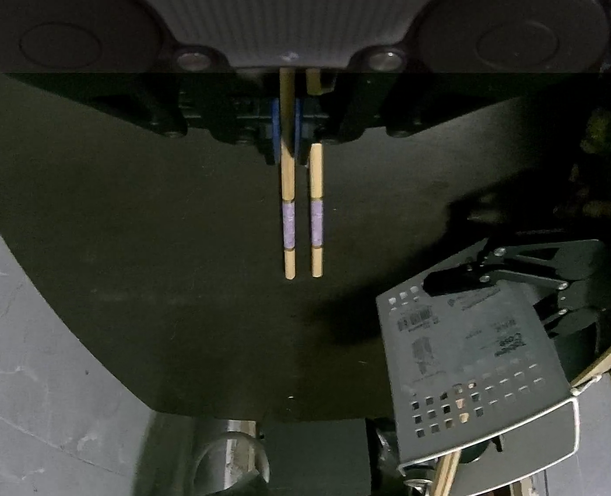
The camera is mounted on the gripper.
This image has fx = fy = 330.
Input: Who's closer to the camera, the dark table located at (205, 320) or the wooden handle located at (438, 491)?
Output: wooden handle
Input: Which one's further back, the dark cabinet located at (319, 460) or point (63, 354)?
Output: dark cabinet located at (319, 460)
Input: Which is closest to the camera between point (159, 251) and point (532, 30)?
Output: point (532, 30)
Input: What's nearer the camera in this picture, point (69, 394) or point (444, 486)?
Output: point (444, 486)
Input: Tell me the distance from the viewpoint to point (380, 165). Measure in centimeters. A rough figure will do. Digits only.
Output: 19
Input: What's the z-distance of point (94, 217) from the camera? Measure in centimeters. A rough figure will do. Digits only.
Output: 21
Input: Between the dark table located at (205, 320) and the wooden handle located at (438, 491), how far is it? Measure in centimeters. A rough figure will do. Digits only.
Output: 25
